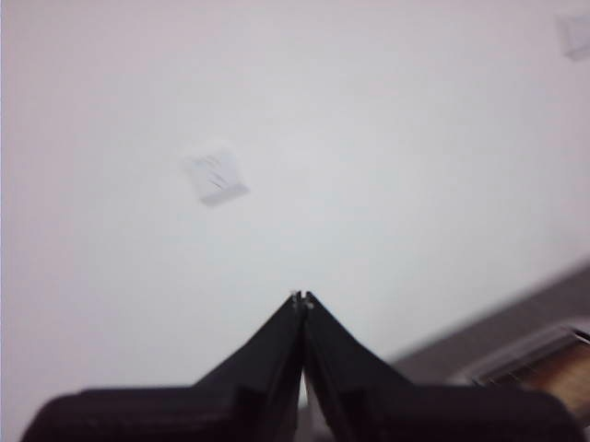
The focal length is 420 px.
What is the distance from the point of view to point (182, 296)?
2.607 ft

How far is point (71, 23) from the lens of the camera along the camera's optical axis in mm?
672

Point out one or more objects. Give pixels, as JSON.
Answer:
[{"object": "toaster", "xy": [543, 364]}]

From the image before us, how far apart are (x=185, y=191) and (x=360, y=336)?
48.1 cm

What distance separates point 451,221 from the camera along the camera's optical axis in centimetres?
92.1

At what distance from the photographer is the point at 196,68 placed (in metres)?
0.733

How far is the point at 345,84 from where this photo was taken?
2.647ft

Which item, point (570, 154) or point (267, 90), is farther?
point (570, 154)

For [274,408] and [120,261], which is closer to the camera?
[274,408]

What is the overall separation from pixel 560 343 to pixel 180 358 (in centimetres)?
64.1

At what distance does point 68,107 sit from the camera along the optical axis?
0.693 meters

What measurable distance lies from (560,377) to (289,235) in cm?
50.9

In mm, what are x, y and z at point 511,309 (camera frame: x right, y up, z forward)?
(473, -200, 952)

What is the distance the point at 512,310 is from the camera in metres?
0.950

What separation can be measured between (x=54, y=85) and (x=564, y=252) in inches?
44.34

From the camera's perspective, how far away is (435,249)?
92.3cm

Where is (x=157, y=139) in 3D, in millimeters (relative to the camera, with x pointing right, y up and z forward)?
(-254, 144, 736)

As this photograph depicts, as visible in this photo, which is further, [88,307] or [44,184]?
[88,307]
